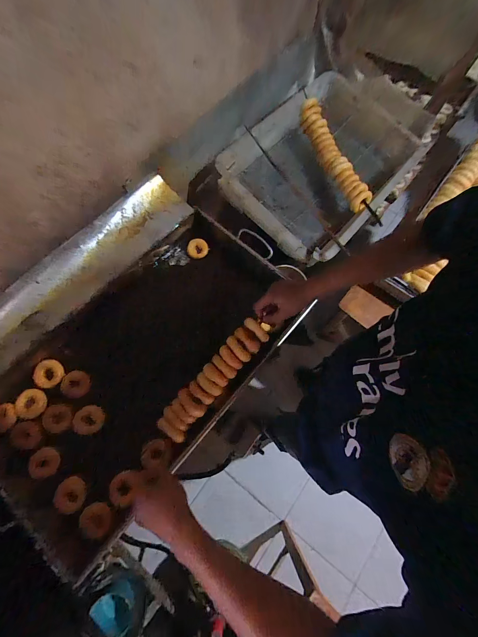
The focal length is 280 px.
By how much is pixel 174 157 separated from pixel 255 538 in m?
1.61

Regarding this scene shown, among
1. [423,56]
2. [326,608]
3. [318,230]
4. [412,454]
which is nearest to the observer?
[412,454]

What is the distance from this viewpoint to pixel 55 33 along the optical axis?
476 millimetres

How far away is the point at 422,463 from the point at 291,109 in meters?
1.11

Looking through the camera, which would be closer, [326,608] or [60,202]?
[60,202]

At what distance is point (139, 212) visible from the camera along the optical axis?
0.82 metres

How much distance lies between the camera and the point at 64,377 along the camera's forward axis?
0.76m

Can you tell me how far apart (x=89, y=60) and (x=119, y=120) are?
11.9 cm

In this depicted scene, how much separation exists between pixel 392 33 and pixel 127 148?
1.11m

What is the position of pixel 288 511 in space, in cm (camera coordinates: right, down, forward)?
(24.4, 95.6, 136.3)

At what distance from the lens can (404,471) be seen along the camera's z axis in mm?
265

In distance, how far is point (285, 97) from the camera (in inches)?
43.91

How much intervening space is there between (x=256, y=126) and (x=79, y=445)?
1144 millimetres

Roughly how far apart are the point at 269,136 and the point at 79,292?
2.790ft

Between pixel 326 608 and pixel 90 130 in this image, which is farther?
pixel 326 608

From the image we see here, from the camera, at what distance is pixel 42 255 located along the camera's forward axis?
0.67m

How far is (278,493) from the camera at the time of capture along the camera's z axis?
1404 millimetres

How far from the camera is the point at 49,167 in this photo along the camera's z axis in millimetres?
580

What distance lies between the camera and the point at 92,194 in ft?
2.32

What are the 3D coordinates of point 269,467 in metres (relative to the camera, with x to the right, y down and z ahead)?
(0.165, 0.797, 1.470)

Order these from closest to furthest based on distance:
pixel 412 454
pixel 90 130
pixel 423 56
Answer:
1. pixel 412 454
2. pixel 90 130
3. pixel 423 56

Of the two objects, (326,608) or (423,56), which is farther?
(423,56)

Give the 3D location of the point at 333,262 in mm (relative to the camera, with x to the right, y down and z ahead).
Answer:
(293, -174, 850)
